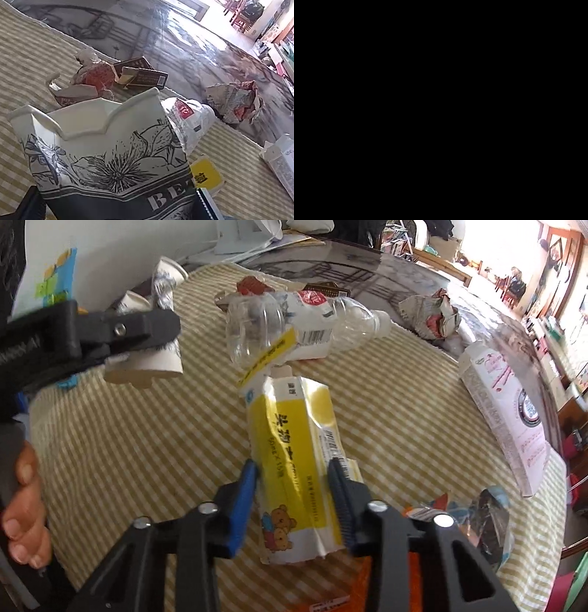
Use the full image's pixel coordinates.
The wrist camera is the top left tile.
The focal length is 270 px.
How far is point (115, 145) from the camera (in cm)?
10.6
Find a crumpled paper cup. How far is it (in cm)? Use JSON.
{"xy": [114, 163], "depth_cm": 10.4}
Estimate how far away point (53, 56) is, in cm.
30.1
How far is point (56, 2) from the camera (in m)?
0.410
